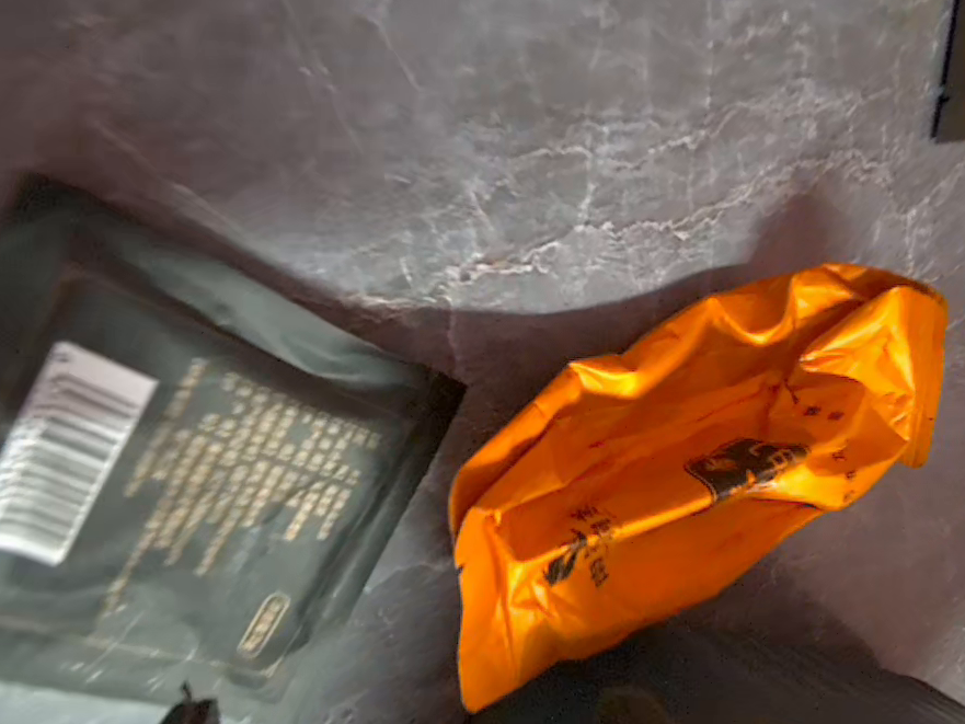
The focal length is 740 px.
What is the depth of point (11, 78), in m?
0.108
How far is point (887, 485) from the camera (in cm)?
24.0
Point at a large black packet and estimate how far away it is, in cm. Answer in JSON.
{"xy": [152, 464], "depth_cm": 13.2}
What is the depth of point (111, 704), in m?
0.141
